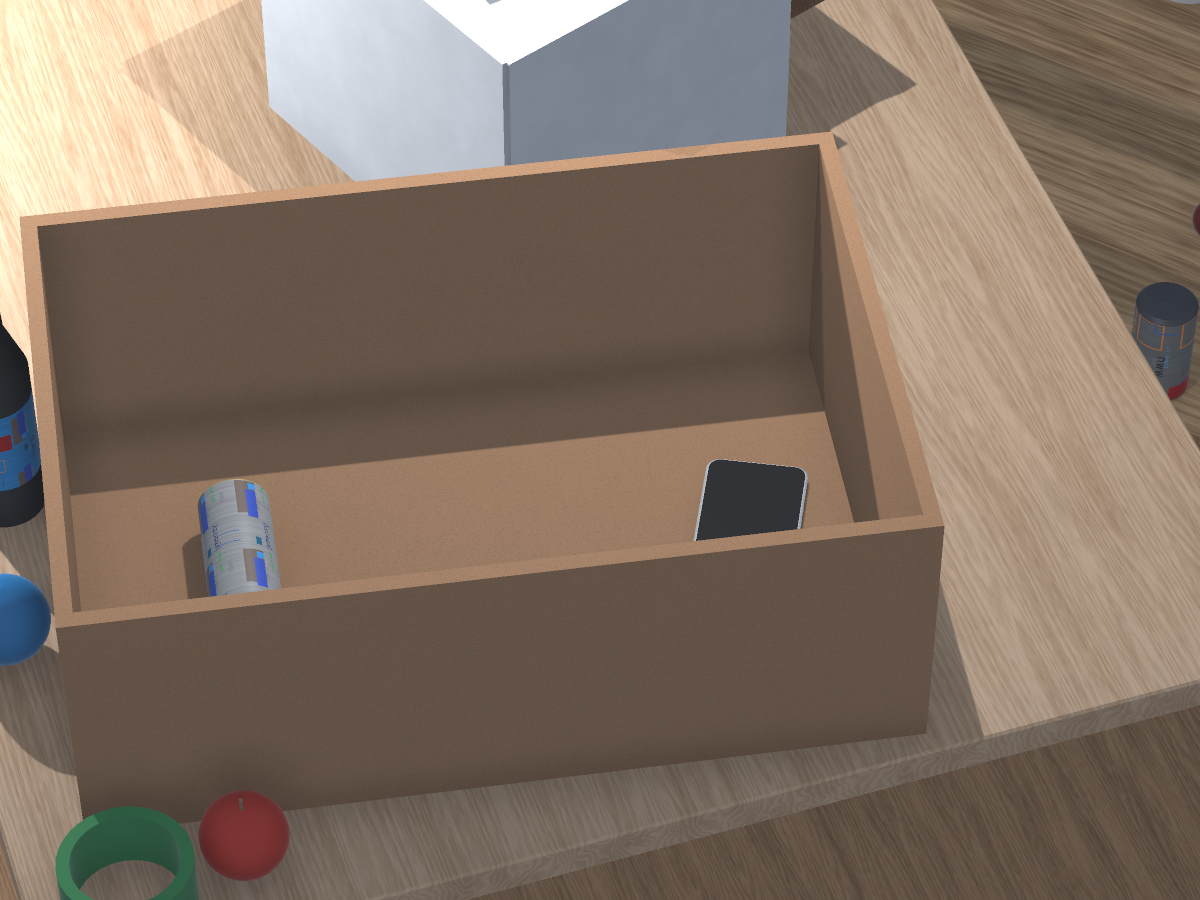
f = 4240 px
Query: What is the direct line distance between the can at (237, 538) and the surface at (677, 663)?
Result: 1.2 ft
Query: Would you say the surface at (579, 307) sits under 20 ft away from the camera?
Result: Yes
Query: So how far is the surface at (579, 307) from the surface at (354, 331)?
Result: 0.6 ft
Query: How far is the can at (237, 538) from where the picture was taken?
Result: 10.1 ft
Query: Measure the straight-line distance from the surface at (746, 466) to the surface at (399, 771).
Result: 1.3 ft
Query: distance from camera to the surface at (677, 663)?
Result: 9.6 ft
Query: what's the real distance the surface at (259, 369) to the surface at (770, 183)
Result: 1.4 ft
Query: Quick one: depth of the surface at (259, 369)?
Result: 10.5 ft
